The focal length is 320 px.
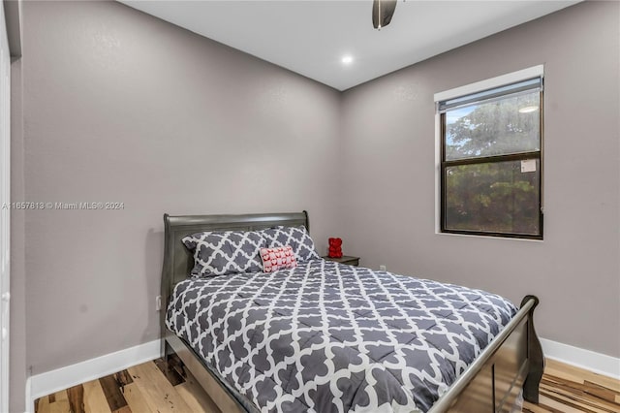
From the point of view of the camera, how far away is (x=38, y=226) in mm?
2023

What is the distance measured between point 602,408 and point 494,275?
3.56ft

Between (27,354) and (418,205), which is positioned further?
(418,205)

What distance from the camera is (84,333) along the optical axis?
2.20 meters

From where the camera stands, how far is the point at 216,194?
2.88 m

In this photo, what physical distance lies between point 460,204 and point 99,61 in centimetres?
326

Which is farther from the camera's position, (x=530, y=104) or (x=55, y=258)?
(x=530, y=104)

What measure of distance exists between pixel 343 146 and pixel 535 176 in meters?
2.09

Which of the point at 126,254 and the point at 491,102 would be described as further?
the point at 491,102

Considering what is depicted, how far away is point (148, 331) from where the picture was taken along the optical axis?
2.49m

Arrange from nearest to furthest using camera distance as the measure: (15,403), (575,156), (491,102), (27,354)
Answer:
(15,403)
(27,354)
(575,156)
(491,102)

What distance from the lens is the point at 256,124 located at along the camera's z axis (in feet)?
10.5

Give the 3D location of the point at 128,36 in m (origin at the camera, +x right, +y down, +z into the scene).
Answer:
(-1.38, -1.29, 2.40)

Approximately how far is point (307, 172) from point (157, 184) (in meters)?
1.68

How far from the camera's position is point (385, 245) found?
3.59 metres

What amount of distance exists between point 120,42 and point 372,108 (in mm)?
2527

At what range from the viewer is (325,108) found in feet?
12.8

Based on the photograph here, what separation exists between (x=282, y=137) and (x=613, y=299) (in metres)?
3.06

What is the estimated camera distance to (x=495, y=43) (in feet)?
9.06

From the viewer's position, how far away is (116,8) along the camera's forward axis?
7.70ft

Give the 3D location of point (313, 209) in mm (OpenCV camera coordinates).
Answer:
(40, 40, 3754)

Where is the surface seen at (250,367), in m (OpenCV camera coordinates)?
(-0.28, 0.76, 1.50)

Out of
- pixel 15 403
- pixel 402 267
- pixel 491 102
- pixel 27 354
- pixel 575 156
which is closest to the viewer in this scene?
pixel 15 403
